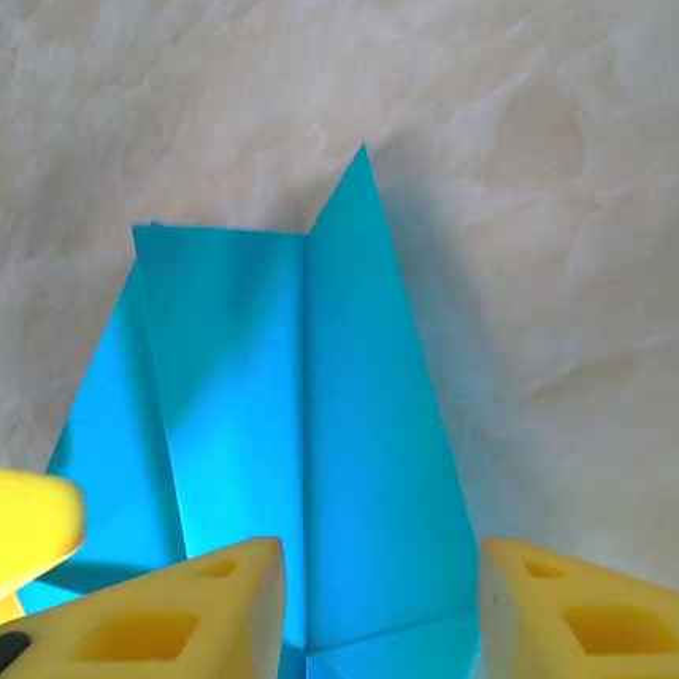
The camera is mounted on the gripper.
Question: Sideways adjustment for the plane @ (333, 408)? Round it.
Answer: left: 1cm

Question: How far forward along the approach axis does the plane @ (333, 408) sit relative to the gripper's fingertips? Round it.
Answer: 5cm

